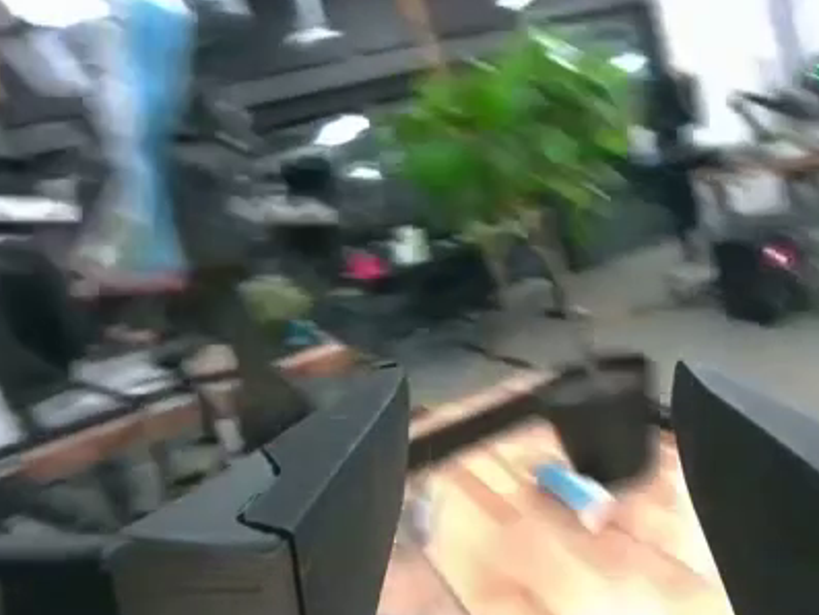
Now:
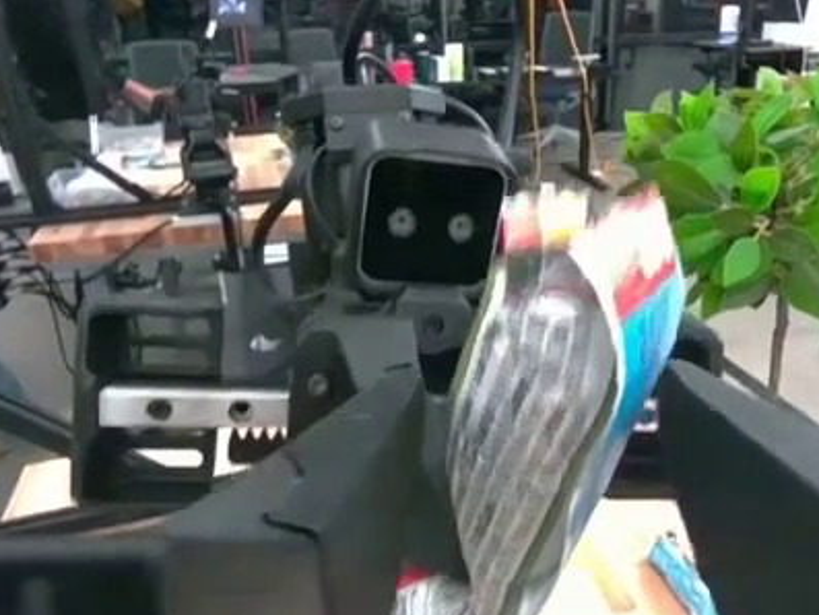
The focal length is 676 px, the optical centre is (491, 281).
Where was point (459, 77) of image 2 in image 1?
[422, 255]
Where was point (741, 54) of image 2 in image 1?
[668, 168]
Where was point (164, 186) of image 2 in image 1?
[147, 390]
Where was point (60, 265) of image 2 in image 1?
[55, 476]
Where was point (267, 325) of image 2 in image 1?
moved
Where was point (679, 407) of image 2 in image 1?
on the gripper
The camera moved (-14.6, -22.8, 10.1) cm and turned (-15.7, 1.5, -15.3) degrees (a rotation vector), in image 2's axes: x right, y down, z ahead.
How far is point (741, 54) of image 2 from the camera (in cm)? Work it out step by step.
Same point in image 1: (668, 168)
Lens distortion: small
With the camera's turn undone = (668, 168) rotated by (15.7, -1.5, 15.3) degrees = (713, 22)
Shift in y = 22 − 54 = -32 px
Pixels from centre = 22 − 281 = -259 px
Depth = (focal length × move down − pixels from centre × move ahead) / shift = (676 × (-22.8) − (-259) × 10.1) / (-32) = (-15412.8 − (-2615.9)) / (-32) = -12796.9 / (-32) = 399.9 cm
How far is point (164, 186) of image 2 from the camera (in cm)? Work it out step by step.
Same point in image 1: (147, 390)
Lens distortion: small
With the camera's turn undone = (147, 390) rotated by (15.7, -1.5, 15.3) degrees = (128, 106)
Shift in y = 106 − 186 = -80 px
Pixels from centre = 106 − 281 = -175 px
Depth = (focal length × move down − pixels from centre × move ahead) / shift = (676 × (-22.8) − (-175) × 10.1) / (-80) = (-15412.8 − (-1767.5)) / (-80) = -13645.3 / (-80) = 170.6 cm
